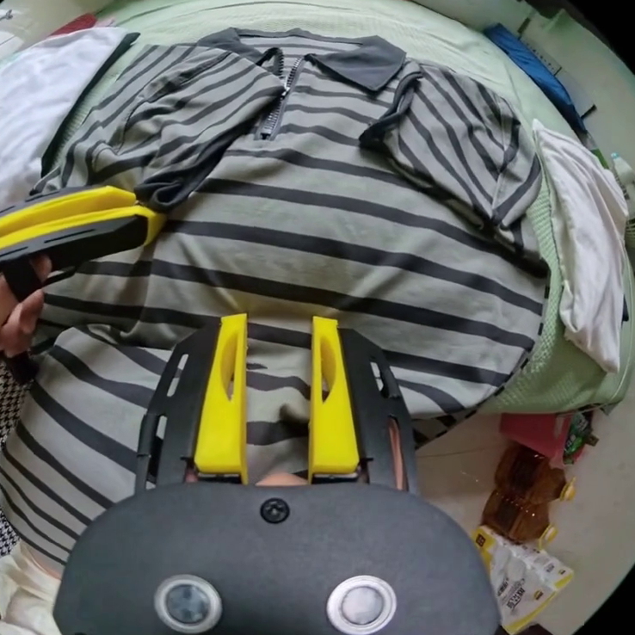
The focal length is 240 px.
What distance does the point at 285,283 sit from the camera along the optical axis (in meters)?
0.175

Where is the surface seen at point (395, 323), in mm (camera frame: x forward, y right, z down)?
(183, 61, 4)

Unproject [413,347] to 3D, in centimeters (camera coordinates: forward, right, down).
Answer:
(18.7, 7.8, 2.3)

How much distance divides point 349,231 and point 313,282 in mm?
49

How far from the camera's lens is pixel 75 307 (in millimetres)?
157

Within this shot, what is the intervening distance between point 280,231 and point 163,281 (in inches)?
3.98

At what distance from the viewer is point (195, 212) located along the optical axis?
0.166 meters

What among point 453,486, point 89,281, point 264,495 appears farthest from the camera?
point 453,486

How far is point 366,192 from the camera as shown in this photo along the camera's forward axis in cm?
18.4

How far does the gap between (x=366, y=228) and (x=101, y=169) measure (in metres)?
0.272

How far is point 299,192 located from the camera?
17.9 cm

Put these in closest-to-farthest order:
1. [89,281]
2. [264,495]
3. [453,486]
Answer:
[264,495] < [89,281] < [453,486]

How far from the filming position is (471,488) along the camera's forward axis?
0.739 meters

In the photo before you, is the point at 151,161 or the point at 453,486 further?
the point at 453,486

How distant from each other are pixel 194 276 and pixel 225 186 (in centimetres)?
7.9

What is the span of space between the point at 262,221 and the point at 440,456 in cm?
92.4

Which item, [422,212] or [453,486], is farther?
[453,486]

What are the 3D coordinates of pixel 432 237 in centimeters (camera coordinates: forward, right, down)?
(18.3, 9.6, -6.6)

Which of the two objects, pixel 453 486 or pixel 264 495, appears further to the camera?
pixel 453 486

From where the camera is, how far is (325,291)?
0.178 meters

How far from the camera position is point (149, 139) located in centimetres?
17.2

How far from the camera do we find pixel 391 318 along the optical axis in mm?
182
